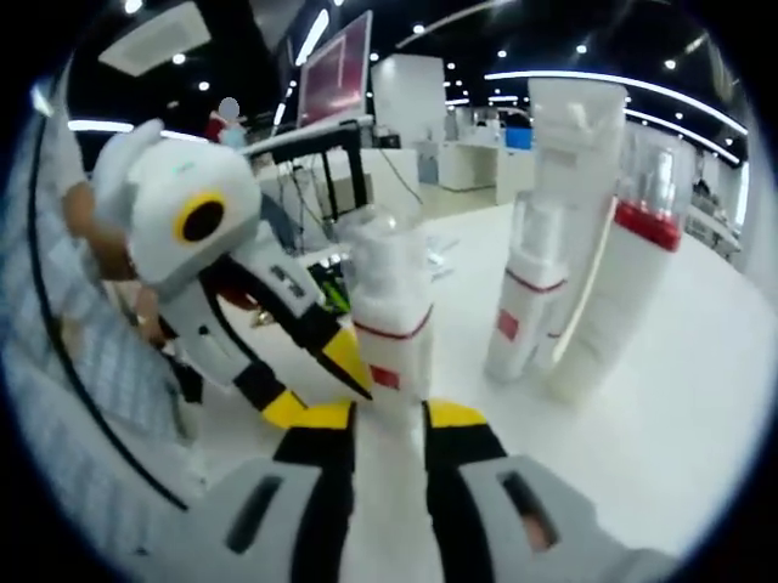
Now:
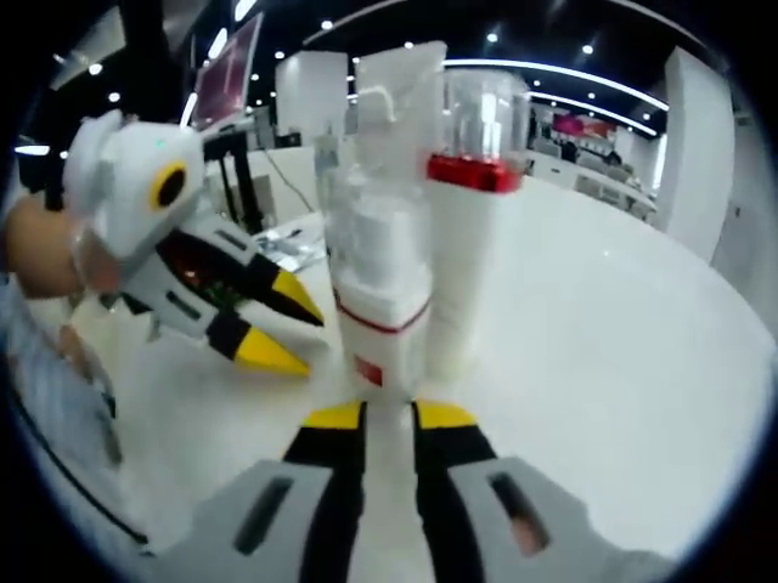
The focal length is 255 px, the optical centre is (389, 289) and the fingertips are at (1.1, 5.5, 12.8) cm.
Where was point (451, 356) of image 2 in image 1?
[582, 385]
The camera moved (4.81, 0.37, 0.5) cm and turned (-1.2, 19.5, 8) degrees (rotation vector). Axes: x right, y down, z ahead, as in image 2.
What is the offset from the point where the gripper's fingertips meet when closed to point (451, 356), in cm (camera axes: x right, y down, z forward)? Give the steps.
Same point in image 1: (582, 385)
Lens distortion: too large to triangulate
Depth by eye ≈ 14.0 cm
Right of the camera ≈ 3.5 cm
Down from the camera ≈ 3.9 cm
Offset = (right, down, depth) − fingertips = (3.5, 3.9, 14.0) − (1.1, 5.5, 12.8) = (2.4, -1.6, 1.2) cm
Would the fingertips close on that exact spot? maybe
